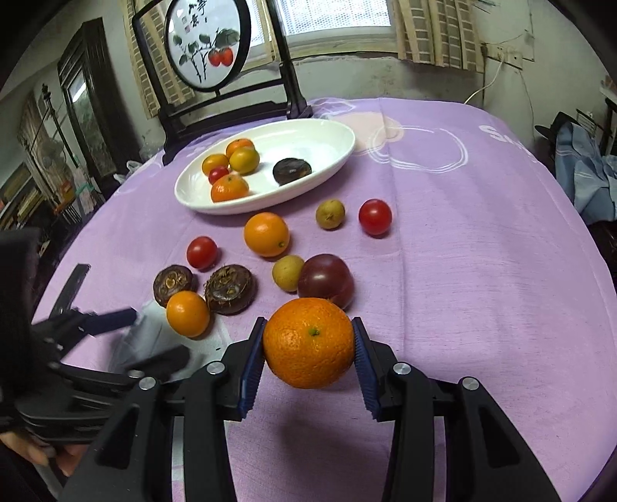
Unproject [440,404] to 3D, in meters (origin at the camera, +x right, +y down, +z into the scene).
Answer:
(0.044, 0.047, 0.061)

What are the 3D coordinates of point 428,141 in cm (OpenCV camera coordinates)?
(17.2, -17.8, 28.2)

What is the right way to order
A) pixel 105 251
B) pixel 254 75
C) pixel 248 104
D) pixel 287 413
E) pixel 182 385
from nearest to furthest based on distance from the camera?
pixel 182 385
pixel 287 413
pixel 105 251
pixel 254 75
pixel 248 104

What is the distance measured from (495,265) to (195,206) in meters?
0.290

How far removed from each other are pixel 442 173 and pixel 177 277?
296 millimetres

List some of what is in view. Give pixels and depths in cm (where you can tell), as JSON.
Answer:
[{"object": "plate", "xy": [332, 162]}, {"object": "cloth", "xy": [463, 270], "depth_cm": 15.7}]

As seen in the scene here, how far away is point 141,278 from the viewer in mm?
226

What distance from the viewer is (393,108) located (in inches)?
15.02

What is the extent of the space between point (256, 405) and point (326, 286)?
0.292 feet

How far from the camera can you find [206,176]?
0.310 metres

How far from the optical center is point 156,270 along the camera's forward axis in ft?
0.748

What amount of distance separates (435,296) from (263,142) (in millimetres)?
359

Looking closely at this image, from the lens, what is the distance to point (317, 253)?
0.664ft

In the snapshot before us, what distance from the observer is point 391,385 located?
0.071 meters

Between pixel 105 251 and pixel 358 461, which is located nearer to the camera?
pixel 358 461

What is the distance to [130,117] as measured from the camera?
104.2 cm

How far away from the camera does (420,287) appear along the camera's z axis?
0.523 feet
